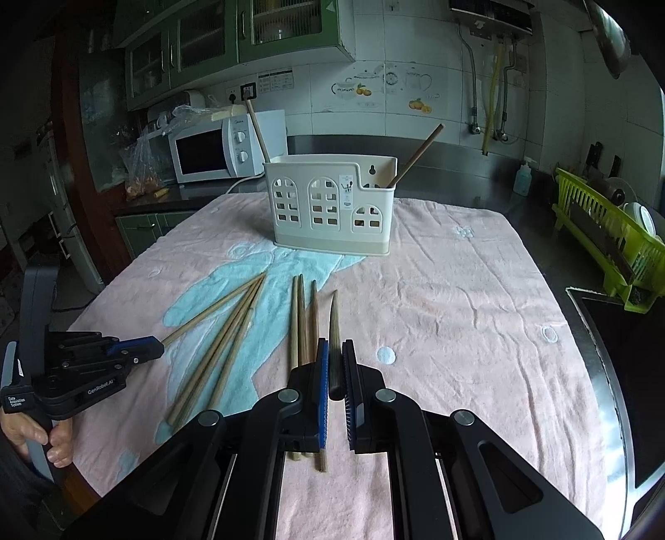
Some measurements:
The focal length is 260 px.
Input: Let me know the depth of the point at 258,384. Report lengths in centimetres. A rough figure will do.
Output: 23 centimetres
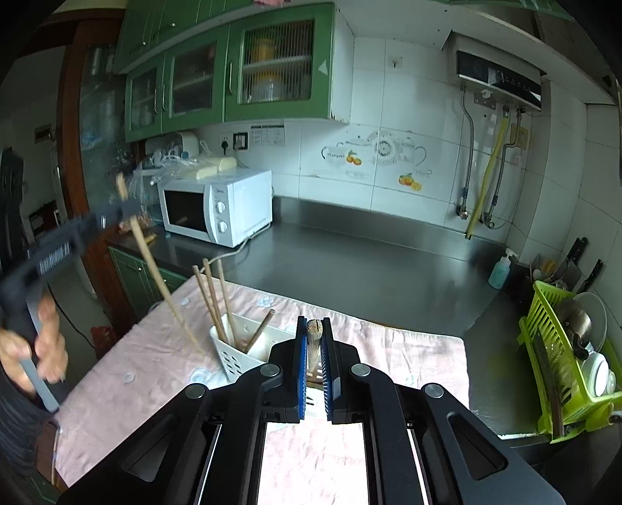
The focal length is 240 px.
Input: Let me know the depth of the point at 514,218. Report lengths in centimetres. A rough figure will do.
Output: 73 centimetres
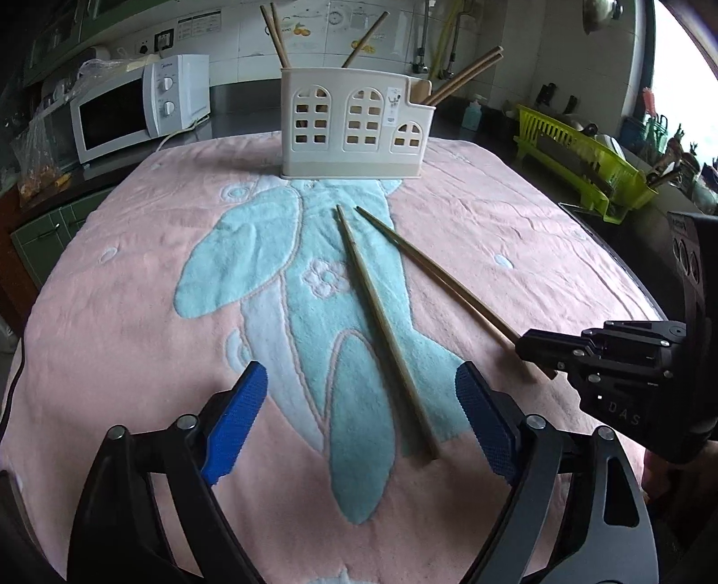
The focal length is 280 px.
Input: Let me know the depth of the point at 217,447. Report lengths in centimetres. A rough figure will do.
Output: 6 centimetres
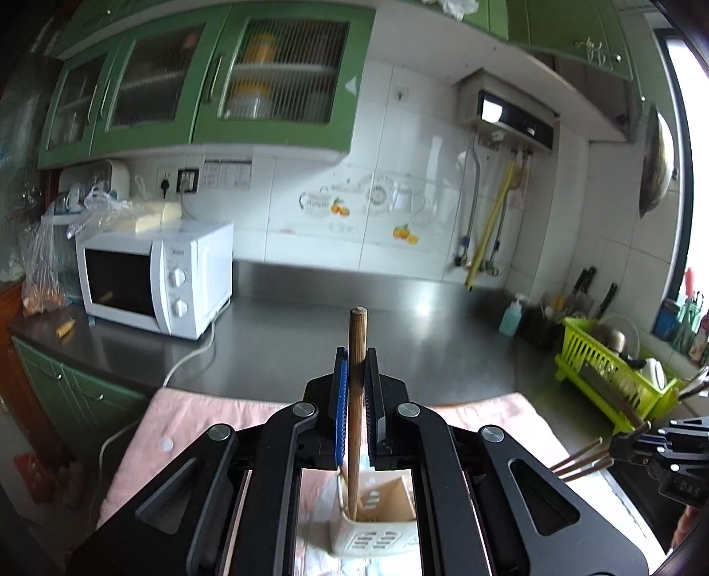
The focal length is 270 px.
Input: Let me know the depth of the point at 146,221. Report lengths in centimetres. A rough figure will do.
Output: 54 centimetres
